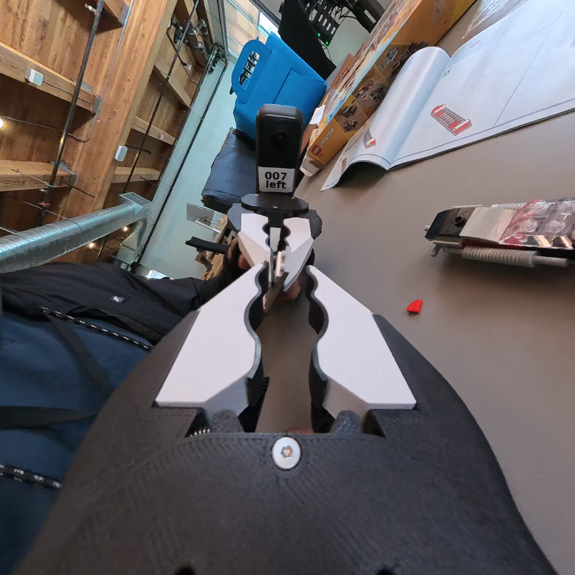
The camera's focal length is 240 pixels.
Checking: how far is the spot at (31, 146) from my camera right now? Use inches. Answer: about 125.6in
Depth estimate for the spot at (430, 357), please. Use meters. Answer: about 0.132m
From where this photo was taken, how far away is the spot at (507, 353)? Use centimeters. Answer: about 10.4cm
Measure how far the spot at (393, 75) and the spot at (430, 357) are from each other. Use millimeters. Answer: about 386mm
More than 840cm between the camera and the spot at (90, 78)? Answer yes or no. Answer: no
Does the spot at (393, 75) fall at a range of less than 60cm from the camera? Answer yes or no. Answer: yes
